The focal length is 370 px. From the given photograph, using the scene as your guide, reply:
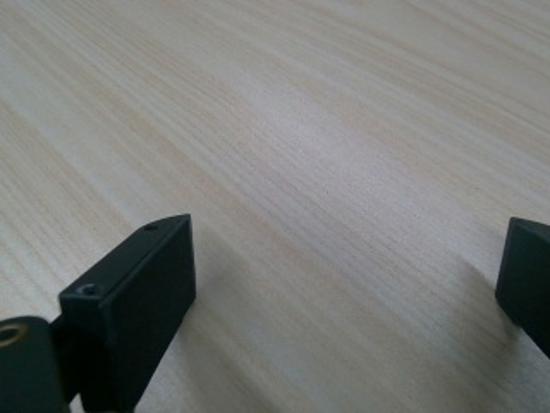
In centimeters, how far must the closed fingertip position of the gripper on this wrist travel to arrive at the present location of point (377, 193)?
1.7

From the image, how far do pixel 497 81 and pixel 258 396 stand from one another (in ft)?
0.442

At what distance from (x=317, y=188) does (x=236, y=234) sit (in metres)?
0.029

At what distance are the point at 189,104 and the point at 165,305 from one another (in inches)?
3.38

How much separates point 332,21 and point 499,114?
0.077 m

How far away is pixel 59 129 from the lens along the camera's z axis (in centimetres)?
13.5

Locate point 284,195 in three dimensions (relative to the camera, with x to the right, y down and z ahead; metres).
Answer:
(0.003, -0.003, 0.117)

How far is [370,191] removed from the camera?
115 millimetres

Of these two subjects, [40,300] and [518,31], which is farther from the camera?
[518,31]

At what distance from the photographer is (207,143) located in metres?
0.128

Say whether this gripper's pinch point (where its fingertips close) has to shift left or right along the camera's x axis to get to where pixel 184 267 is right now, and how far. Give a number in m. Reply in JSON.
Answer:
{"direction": "left", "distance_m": 0.038}

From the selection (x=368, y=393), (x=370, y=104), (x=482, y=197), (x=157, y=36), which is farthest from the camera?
(x=157, y=36)

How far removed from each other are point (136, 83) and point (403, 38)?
4.16 inches

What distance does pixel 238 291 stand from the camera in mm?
104

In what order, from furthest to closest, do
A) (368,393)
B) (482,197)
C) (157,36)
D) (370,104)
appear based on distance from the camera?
(157,36) → (370,104) → (482,197) → (368,393)

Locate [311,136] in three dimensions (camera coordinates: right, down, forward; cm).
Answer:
(1.3, -2.4, 12.7)

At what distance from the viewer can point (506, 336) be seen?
9.2cm

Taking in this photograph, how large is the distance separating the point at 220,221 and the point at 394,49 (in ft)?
0.319

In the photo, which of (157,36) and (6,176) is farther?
(157,36)

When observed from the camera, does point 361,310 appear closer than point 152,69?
Yes

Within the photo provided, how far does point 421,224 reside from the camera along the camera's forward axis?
109 millimetres

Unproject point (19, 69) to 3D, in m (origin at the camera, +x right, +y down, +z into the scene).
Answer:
(-0.097, -0.052, 0.151)

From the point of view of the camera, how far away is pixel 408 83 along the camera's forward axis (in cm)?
13.5

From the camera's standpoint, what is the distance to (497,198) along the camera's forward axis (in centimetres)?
11.1

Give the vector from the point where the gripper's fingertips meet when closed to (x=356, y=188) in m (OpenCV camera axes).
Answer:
(0.007, -0.012, 0.005)

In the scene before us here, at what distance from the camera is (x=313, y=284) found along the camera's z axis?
10.3 cm

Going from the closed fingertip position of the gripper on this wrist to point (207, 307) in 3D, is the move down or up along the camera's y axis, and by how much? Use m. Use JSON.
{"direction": "down", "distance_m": 0.021}
